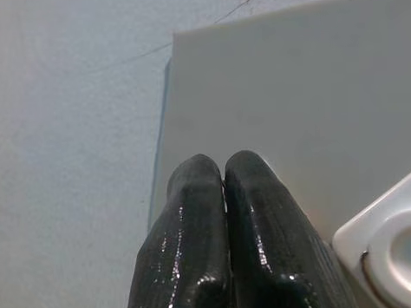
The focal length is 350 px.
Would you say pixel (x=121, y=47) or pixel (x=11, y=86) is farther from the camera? Pixel (x=11, y=86).
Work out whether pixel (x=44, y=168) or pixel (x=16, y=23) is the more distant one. Pixel (x=16, y=23).
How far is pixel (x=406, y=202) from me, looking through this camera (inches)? 4.1 inches.
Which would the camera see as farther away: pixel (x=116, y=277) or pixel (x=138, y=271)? Pixel (x=116, y=277).
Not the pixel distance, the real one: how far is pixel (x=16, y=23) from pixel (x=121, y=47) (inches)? 5.6 inches.
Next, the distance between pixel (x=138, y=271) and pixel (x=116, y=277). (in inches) 5.0 inches.
